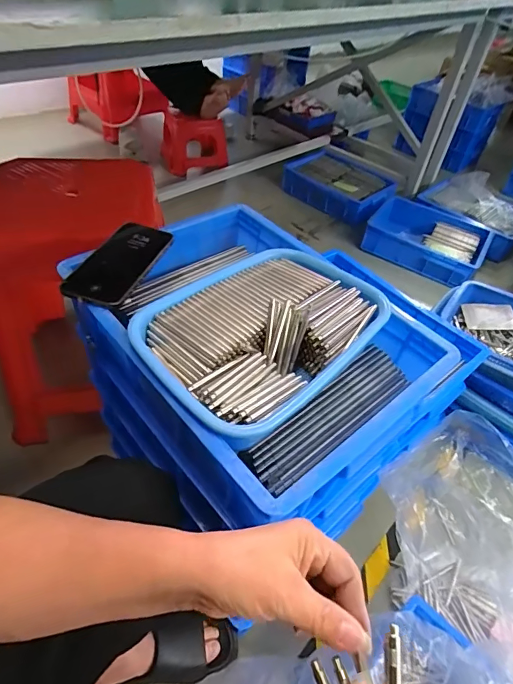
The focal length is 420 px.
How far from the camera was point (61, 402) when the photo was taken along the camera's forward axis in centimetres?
82.0

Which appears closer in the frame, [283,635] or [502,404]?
[283,635]

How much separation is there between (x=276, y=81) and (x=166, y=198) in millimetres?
1245

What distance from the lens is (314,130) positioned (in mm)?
2119

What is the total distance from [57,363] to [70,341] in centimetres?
9.5

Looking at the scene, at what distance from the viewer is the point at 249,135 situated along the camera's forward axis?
7.427 ft

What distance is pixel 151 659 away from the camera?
572 mm

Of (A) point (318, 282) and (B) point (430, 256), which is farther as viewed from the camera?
(B) point (430, 256)

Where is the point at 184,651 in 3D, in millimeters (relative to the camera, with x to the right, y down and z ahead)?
(-105, 451, 610)

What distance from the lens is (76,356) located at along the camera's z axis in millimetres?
1172

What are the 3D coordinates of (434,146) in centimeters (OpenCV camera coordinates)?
(71.5, -78.6, 168.4)

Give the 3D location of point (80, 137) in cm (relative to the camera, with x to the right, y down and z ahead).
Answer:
(-76.3, -88.8, 181.8)

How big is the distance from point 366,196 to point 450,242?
1.202ft

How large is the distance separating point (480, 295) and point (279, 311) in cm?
73.7

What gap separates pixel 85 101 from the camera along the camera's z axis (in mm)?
1823

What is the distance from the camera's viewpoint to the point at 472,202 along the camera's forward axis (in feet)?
5.657

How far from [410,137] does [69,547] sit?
2524mm

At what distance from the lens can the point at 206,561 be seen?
0.271 metres

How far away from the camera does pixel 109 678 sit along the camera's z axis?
565mm

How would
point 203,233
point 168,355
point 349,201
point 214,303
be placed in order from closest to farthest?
1. point 168,355
2. point 214,303
3. point 203,233
4. point 349,201

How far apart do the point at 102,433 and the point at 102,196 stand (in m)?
0.483

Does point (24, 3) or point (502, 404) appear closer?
point (24, 3)

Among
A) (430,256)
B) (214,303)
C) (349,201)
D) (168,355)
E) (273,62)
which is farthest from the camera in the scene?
(273,62)
